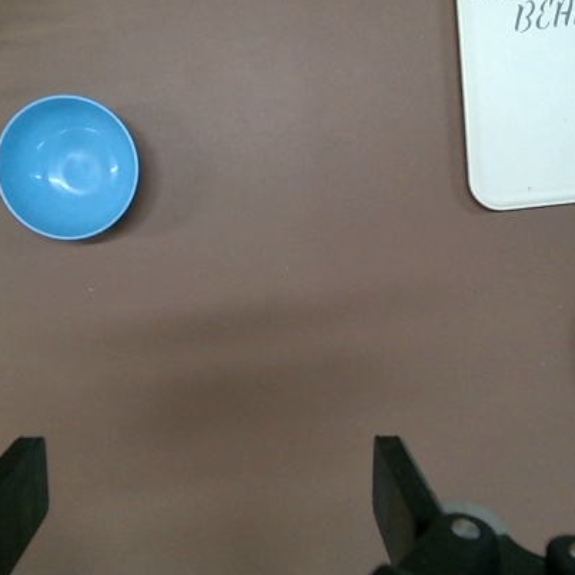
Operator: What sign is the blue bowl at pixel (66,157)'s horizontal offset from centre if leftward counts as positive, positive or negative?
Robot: Positive.
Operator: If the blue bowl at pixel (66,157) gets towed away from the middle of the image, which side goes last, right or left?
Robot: Right.
